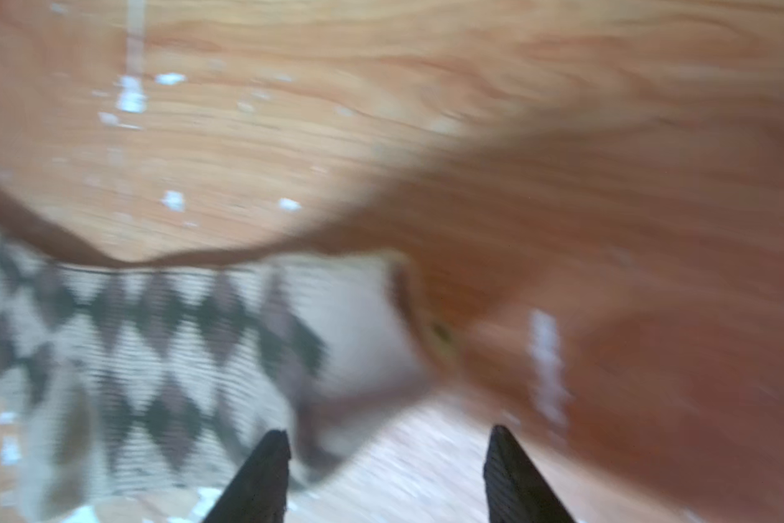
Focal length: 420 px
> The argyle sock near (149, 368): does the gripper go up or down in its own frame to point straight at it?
down
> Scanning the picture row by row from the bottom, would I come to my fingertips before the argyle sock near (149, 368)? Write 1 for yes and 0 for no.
1
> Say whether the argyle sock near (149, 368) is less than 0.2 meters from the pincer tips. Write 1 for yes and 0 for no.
1
